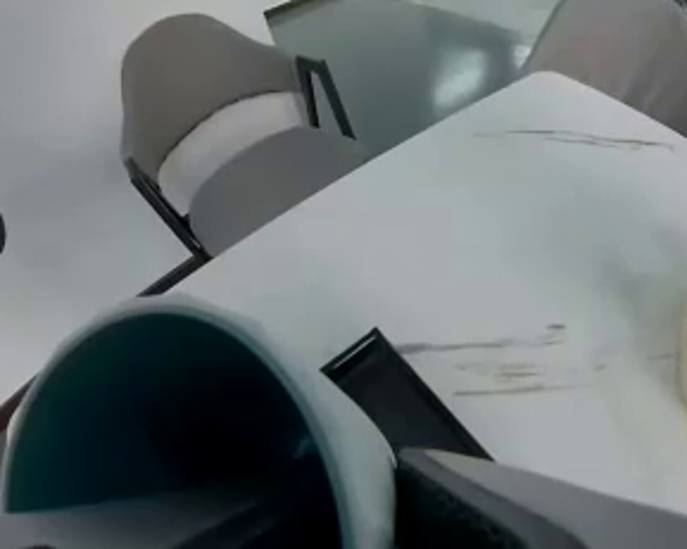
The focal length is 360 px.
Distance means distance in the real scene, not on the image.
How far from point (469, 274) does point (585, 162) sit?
165mm

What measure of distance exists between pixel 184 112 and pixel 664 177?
100.4 centimetres

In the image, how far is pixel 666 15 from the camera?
38.1cm

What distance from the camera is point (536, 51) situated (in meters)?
0.50

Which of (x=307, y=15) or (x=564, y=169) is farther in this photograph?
(x=307, y=15)

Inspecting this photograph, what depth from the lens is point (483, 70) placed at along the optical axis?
1856 millimetres

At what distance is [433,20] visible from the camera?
242.6cm

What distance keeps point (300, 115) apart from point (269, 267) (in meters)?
0.98

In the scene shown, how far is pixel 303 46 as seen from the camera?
2529mm

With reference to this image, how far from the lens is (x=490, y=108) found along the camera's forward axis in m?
0.33

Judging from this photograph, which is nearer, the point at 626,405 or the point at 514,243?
the point at 626,405

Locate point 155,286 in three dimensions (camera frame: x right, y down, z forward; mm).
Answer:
(-703, 44, 1272)

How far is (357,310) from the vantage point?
0.24m

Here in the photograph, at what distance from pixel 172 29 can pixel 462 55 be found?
190.4cm

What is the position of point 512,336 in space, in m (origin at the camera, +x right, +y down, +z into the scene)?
(0.105, 0.039, 0.205)

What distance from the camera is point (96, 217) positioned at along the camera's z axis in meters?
0.99

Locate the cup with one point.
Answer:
[186, 390]

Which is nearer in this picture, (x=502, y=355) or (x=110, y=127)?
(x=502, y=355)
